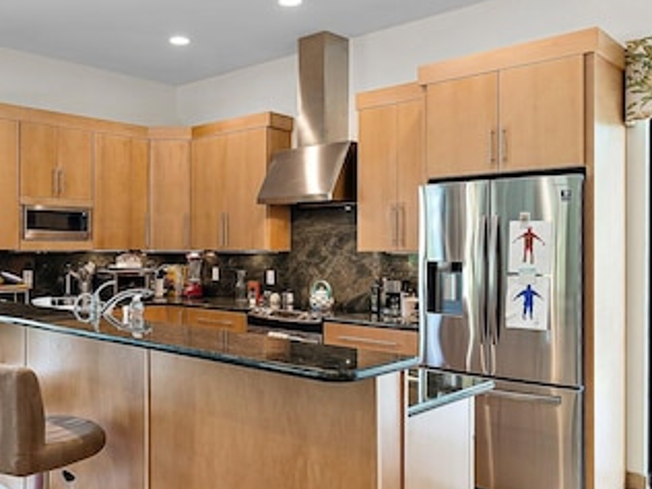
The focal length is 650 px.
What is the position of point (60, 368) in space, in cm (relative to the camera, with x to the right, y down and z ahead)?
(-123, 57, 283)

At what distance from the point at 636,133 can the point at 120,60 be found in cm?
402

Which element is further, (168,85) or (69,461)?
(168,85)

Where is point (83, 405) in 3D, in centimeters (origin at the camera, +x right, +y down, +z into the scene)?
(-107, 71, 271)

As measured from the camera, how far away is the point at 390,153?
457cm

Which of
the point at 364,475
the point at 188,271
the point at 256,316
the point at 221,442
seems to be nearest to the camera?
the point at 364,475

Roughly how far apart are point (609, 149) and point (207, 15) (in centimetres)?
274

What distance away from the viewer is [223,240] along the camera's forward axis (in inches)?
219

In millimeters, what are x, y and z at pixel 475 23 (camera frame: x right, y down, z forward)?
(981, -1492, 4606)

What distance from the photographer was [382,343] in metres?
4.30

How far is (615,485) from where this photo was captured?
3.90 meters

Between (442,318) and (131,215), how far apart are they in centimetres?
308

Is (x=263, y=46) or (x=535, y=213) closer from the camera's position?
(x=535, y=213)

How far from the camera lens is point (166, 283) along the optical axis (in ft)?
19.5

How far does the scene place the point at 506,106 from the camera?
12.5ft

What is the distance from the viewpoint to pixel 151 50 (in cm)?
530

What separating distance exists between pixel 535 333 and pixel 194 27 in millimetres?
3193

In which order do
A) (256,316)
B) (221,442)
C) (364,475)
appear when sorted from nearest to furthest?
(364,475)
(221,442)
(256,316)

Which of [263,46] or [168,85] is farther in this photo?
[168,85]

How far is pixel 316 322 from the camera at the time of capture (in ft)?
14.9

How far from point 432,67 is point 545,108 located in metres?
0.74

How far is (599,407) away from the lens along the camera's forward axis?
12.0 ft

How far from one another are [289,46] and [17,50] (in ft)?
7.51
